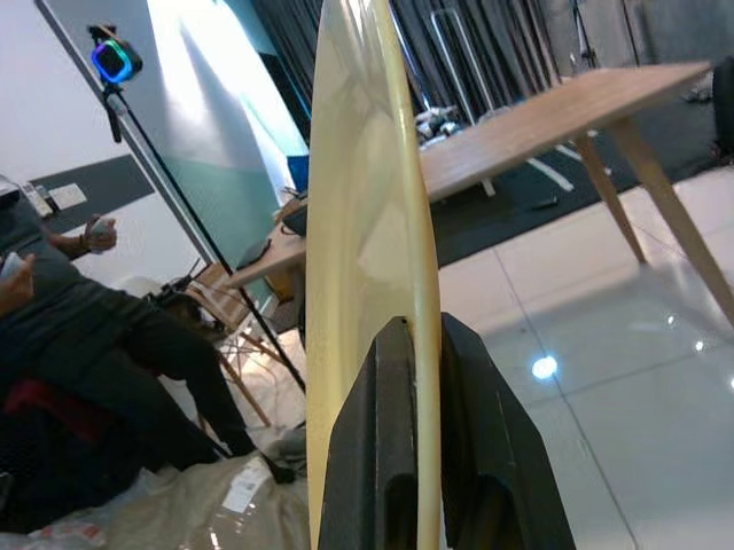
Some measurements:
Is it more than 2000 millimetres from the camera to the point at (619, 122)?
No
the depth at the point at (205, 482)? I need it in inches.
It's 37.7 inches away.
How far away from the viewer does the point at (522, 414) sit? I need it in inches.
Its depth is about 2.9 inches.
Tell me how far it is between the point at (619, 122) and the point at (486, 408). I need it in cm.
Roughly 106.4 centimetres in a straight line.
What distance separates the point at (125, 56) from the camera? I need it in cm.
The camera is 108.2 centimetres from the point at (125, 56).
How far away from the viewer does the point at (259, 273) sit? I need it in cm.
The camera is 107.6 centimetres from the point at (259, 273).
